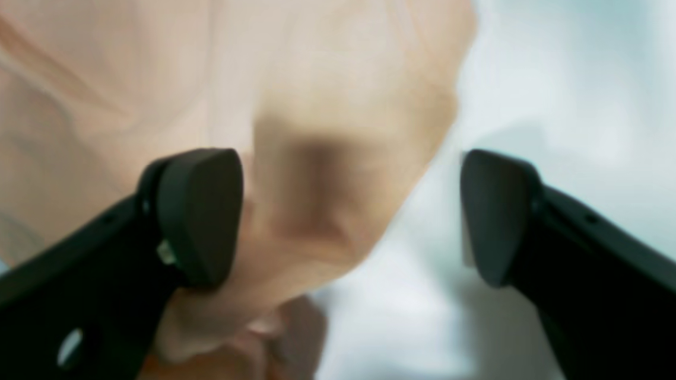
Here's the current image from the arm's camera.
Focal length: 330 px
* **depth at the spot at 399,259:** 13.4 cm.
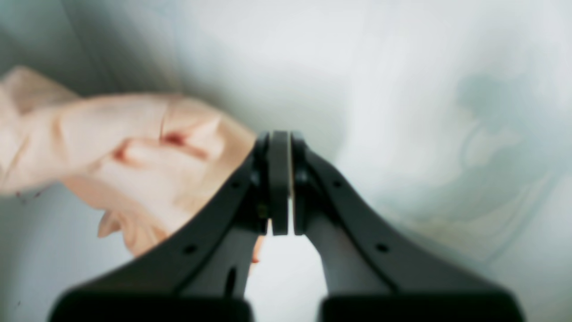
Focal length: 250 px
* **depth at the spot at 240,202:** 7.6 cm.
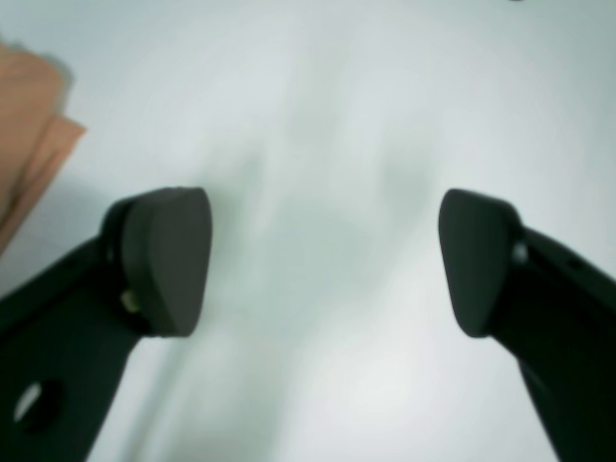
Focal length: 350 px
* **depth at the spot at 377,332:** 28.4 cm.
